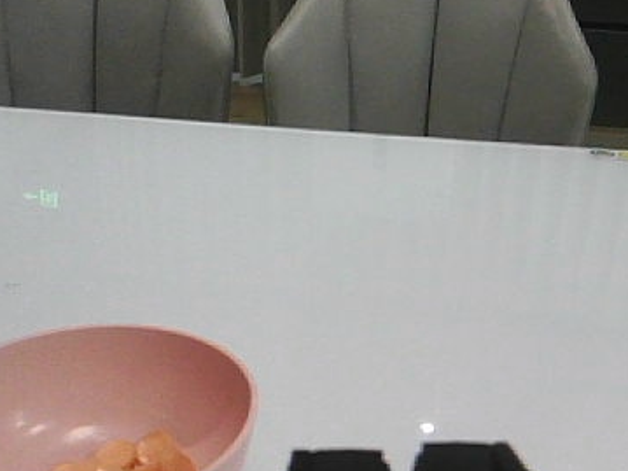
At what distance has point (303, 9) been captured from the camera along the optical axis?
125.7 centimetres

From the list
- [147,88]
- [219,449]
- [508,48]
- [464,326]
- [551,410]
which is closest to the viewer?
[219,449]

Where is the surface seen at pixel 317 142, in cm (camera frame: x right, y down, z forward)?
(0.4, -9.3, 87.7)

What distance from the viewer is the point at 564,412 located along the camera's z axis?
0.447 metres

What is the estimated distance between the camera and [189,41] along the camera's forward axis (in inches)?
51.07

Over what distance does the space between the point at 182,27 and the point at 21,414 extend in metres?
1.010

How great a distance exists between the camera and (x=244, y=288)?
57.4cm

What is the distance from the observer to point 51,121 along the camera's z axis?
0.910 m

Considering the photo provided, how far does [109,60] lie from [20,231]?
2.628 feet

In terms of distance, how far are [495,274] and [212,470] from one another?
0.341m

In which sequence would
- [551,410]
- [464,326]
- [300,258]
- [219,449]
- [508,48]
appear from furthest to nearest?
[508,48], [300,258], [464,326], [551,410], [219,449]

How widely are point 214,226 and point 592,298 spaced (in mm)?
287

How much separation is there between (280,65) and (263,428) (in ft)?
2.863

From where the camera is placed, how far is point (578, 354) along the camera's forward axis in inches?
19.80

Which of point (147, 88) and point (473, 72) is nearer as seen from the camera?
point (473, 72)

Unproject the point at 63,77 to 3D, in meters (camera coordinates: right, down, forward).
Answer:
(-0.388, -0.244, 1.403)

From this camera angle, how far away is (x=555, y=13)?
1.213 m

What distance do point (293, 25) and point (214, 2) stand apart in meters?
0.132

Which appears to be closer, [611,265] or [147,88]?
[611,265]

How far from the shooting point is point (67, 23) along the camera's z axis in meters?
1.387

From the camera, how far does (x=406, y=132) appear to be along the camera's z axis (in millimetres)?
1326

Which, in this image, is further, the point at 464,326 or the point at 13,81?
the point at 13,81

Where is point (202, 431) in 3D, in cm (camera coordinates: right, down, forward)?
(-5.0, 8.8, 39.0)
